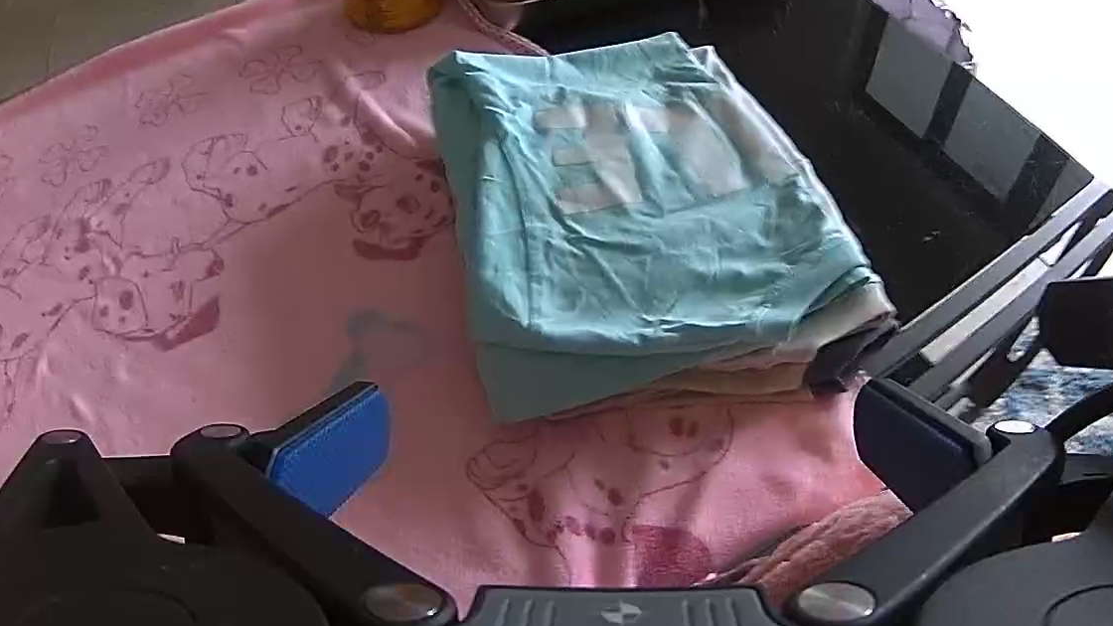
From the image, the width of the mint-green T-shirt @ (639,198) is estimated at 9in.
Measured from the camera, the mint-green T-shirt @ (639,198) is 16in away.
